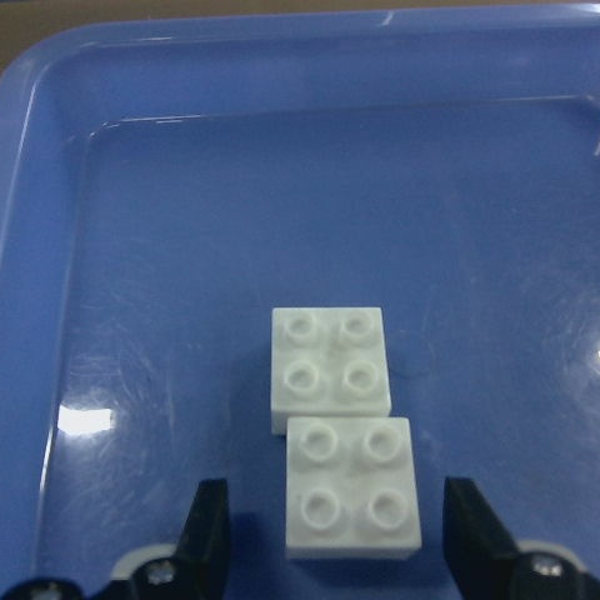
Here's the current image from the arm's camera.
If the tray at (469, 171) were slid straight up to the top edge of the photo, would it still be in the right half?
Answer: Yes.
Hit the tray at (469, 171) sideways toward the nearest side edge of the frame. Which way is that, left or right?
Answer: Right.
